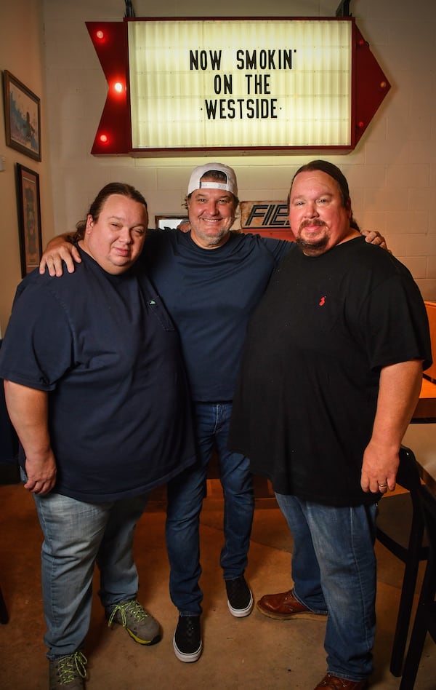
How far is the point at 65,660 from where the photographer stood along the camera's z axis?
1721mm

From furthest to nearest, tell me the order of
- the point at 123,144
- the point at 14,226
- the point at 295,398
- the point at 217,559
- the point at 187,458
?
the point at 123,144 → the point at 14,226 → the point at 217,559 → the point at 187,458 → the point at 295,398

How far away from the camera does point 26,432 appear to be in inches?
58.4

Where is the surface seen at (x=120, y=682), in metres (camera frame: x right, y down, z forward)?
(-0.33, 1.16, 1.77)

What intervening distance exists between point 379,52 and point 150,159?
201 cm

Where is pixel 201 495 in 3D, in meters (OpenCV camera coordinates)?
(-0.06, 0.57, 1.94)

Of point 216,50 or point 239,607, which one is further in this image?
point 216,50

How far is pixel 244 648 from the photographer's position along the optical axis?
1925 mm

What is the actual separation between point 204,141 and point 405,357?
10.1ft

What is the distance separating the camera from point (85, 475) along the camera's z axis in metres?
1.57

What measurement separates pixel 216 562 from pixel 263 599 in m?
0.41

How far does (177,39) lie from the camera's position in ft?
12.4

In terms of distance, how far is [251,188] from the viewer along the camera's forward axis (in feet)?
13.7

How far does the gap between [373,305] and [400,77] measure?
3.61 meters

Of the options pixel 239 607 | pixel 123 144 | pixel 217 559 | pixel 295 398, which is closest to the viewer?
pixel 295 398

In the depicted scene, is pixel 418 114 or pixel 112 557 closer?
pixel 112 557

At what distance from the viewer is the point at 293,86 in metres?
3.87

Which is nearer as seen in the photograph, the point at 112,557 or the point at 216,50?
the point at 112,557

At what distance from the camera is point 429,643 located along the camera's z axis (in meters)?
1.94

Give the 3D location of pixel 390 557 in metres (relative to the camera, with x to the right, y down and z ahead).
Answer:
(0.84, 1.03, 2.50)

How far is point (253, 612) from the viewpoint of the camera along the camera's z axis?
6.98ft

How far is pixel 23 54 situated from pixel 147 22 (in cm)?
92

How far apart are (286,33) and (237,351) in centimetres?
306
